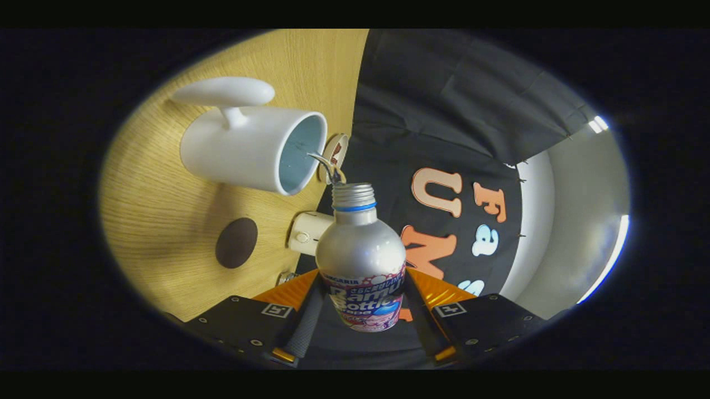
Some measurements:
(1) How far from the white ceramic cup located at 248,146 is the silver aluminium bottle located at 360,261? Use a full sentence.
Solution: In the real scene, the silver aluminium bottle located at 360,261 and the white ceramic cup located at 248,146 are separated by 97mm, point to point.
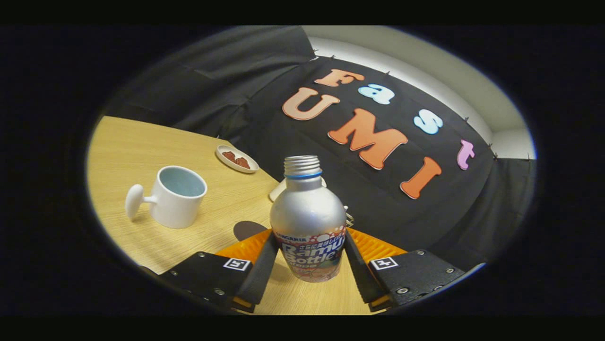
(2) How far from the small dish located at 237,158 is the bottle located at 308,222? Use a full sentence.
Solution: In the real scene, the bottle located at 308,222 and the small dish located at 237,158 are separated by 542mm, point to point.
